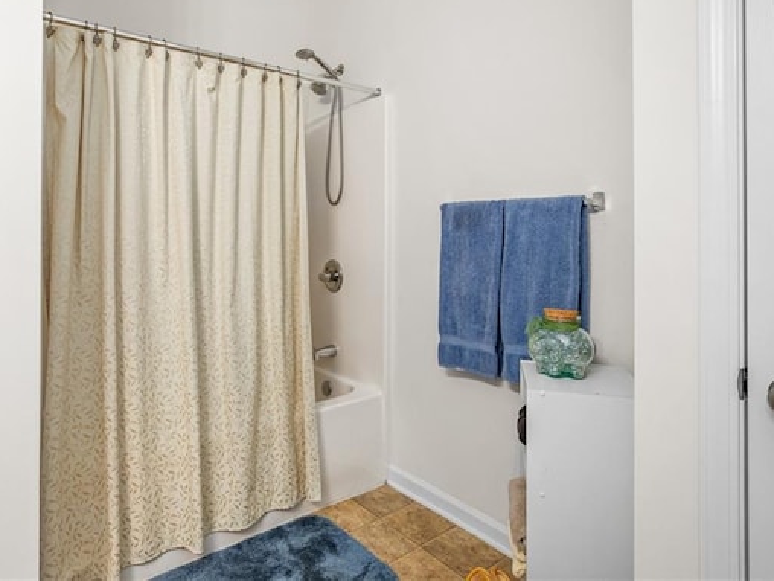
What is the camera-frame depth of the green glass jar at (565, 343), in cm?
136.9
